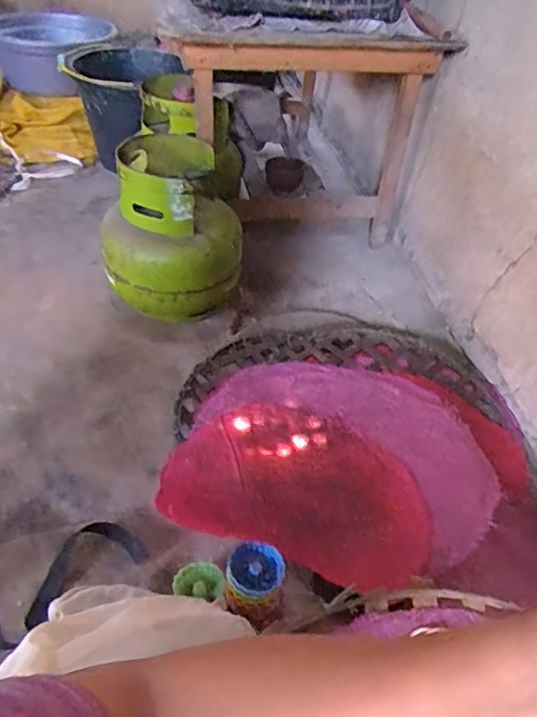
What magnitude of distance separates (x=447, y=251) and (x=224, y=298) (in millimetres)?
454

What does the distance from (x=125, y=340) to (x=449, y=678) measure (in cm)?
79.4

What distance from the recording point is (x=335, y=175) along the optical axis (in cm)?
162.4

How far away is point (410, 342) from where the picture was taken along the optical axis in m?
1.044

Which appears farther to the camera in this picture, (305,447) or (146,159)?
(146,159)

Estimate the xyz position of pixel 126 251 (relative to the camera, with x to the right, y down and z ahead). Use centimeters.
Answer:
(-24.4, -18.4, 95.8)

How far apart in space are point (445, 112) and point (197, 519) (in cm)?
91.9

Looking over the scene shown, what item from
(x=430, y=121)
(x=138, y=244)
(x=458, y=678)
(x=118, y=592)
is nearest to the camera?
(x=458, y=678)

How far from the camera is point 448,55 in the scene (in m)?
1.084

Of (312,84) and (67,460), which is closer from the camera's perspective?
(67,460)

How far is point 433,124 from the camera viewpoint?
1159 mm

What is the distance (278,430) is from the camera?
0.849 metres

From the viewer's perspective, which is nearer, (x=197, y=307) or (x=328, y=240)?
(x=197, y=307)

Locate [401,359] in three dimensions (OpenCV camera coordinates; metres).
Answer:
(0.240, 0.003, 1.006)

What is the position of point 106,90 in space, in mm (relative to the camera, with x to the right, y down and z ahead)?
(-385, -637, 1327)

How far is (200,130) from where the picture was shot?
108.3 centimetres

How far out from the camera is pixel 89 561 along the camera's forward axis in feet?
2.304

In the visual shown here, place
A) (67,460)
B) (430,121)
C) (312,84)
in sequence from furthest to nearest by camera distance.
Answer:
1. (312,84)
2. (430,121)
3. (67,460)

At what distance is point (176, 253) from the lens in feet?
3.108

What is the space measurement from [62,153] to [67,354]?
0.703 metres

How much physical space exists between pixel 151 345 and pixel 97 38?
3.917 feet

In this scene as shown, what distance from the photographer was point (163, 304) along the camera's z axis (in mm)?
985

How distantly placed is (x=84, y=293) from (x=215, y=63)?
19.03 inches
